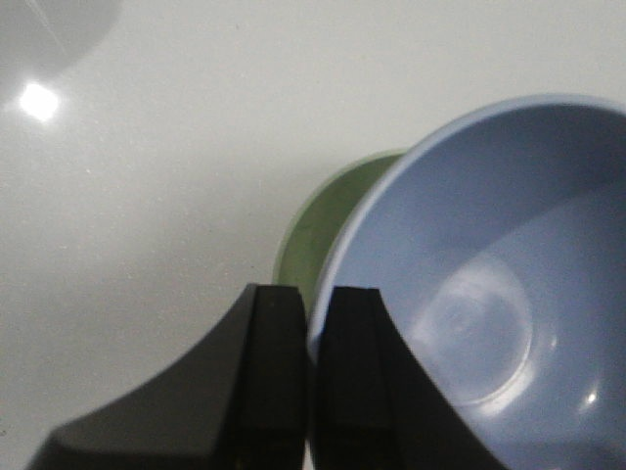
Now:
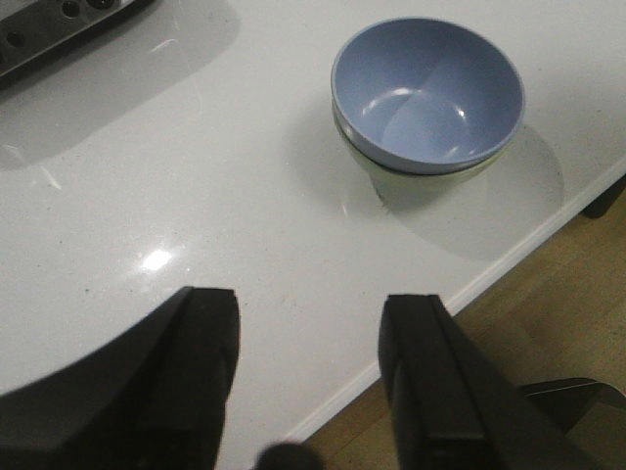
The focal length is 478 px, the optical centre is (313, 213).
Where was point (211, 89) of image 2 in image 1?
[69, 141]
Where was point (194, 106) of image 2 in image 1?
[37, 172]
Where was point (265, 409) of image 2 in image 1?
out of view
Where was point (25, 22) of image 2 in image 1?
out of view
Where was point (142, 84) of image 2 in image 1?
out of view
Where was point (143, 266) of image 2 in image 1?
out of view
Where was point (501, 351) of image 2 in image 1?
hidden
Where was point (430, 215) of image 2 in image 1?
hidden
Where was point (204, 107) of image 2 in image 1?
[56, 177]
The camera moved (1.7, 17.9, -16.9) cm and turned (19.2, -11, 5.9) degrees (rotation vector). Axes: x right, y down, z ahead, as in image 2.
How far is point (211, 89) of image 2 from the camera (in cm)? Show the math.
Same point in image 1: (69, 141)
Lens distortion: small
Corrected for the turn = (69, 141) rotated by (-19.2, 11, -5.9) degrees = (176, 322)
Shift in y = 322 - 89 = 233 px
Pixels from centre = 322 - 213 = 109 px
Depth = (focal length * move down - pixels from centre * move ahead) / shift = (478 * 17.9 - 109 * (-16.9)) / 233 = (8556.2 - (-1842.1)) / 233 = 10398.3 / 233 = 44.6 cm
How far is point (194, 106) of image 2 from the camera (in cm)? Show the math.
Same point in image 1: (37, 172)
Lens distortion: small
Corrected for the turn = (37, 172) rotated by (-19.2, 11, -5.9) degrees = (147, 355)
Shift in y = 355 - 106 = 249 px
Pixels from centre = 355 - 213 = 142 px
Depth = (focal length * move down - pixels from centre * move ahead) / shift = (478 * 17.9 - 142 * (-16.9)) / 249 = (8556.2 - (-2399.8)) / 249 = 10956 / 249 = 44.0 cm
